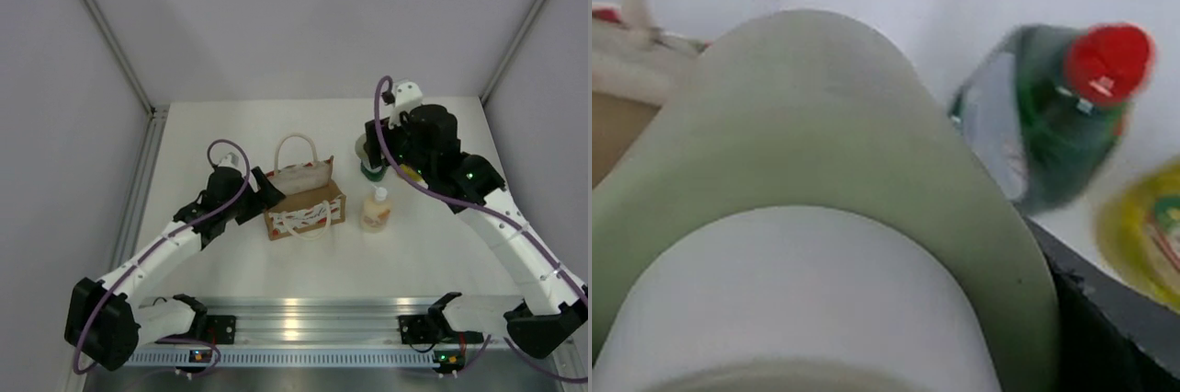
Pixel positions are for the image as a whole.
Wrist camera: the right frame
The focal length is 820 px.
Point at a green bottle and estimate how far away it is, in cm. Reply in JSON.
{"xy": [1049, 109], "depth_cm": 34.4}
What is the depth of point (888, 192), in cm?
10.1
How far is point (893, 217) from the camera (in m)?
0.10
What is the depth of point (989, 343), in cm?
10.3
